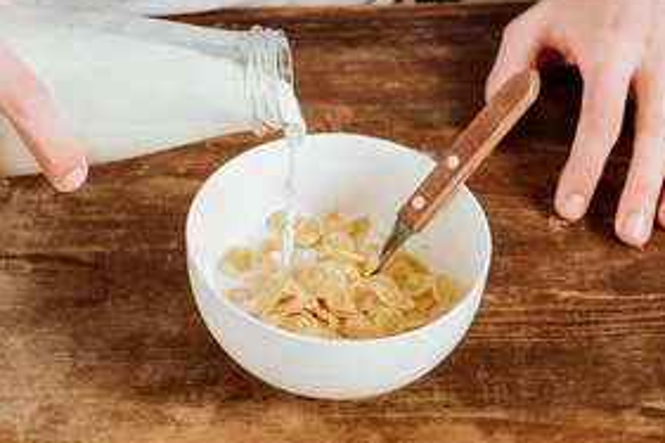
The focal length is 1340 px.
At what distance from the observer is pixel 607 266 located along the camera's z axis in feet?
2.85

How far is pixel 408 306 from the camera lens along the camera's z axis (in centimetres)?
79

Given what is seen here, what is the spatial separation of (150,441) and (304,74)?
13.5 inches

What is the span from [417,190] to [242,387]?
159mm

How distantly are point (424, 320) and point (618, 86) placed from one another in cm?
26

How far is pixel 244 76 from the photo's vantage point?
27.8 inches

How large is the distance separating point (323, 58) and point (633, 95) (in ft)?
0.73

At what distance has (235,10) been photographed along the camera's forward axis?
103 centimetres

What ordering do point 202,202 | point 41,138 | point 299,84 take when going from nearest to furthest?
point 41,138 → point 202,202 → point 299,84

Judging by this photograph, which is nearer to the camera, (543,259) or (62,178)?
(62,178)

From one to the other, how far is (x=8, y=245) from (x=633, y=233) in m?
0.40

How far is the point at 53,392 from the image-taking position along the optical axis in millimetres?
758

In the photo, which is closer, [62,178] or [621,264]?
[62,178]

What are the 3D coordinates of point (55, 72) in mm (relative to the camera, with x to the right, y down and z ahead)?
(-149, -80, 713)

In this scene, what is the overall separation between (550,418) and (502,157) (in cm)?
23

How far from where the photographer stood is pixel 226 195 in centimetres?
82

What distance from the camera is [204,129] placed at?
29.1 inches

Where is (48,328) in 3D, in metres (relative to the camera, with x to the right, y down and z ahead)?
(-0.17, 0.06, 0.80)

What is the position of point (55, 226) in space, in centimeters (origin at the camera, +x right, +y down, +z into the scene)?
(-18, 0, 86)

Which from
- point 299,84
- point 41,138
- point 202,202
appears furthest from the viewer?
point 299,84

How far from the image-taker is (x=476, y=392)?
78 centimetres

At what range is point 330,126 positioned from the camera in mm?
942
